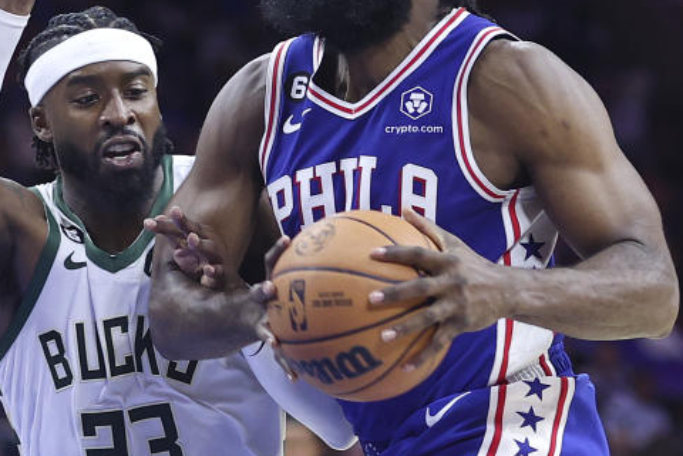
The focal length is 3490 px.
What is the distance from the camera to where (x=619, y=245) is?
6.98 meters

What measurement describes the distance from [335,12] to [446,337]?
4.67 feet

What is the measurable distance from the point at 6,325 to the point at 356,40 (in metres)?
1.40

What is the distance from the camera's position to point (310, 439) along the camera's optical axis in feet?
59.1

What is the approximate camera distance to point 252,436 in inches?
334

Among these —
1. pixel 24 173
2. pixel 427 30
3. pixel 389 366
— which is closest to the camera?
pixel 389 366

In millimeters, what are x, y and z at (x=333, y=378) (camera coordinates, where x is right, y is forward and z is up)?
(-15, 6793, -292)

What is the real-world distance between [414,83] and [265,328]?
0.73m

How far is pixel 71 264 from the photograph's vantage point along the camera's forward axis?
8.55 m

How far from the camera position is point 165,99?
32.2 m

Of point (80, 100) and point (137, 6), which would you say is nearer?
point (80, 100)

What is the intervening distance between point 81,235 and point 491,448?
172 cm

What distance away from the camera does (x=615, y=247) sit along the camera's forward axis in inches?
275

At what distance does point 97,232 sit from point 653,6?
103 ft

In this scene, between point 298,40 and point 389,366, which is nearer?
point 389,366

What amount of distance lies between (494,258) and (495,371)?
24 cm

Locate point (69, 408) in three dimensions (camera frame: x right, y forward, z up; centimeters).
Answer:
(-65, 833, -43)

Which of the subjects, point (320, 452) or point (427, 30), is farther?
point (320, 452)

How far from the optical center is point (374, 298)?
637 centimetres

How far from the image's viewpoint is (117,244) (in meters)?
8.70

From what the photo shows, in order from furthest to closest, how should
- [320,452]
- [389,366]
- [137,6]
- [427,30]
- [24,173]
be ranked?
[137,6]
[24,173]
[320,452]
[427,30]
[389,366]

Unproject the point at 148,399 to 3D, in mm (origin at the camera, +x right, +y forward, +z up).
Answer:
(-458, 8292, -408)

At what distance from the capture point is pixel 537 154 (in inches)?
283
